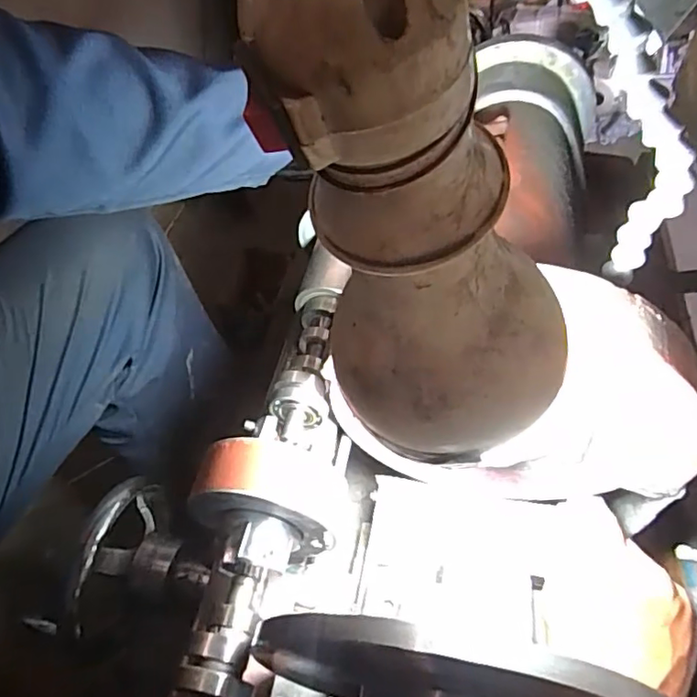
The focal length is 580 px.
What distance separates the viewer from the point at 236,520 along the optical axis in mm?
303

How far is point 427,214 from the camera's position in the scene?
109 millimetres

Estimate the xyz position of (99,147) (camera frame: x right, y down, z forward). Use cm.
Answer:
(-14.8, -12.0, 33.8)

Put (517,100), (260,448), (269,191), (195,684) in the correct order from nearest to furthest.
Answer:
(195,684), (260,448), (517,100), (269,191)

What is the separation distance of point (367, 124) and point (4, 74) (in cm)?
30.5

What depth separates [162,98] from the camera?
33.3 centimetres

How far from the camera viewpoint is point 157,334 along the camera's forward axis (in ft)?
1.852

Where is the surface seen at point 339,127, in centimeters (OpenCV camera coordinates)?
(-0.1, -3.4, 8.8)

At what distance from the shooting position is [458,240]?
0.114m

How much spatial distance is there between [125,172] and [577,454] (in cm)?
32.5

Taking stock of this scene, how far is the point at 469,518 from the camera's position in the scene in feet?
1.301

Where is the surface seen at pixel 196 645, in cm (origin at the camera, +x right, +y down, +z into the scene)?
(-6.9, 13.5, 27.1)

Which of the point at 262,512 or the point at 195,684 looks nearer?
the point at 195,684

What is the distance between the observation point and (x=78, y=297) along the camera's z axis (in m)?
0.499

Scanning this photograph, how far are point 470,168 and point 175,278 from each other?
0.522 m

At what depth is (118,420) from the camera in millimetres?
609

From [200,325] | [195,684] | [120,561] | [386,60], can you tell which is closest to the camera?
[386,60]

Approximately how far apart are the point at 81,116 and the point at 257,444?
21.3 cm

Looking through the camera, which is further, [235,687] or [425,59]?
[235,687]

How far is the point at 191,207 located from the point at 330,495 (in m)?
1.311

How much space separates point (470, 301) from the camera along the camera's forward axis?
0.139m

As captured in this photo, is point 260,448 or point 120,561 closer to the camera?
point 260,448
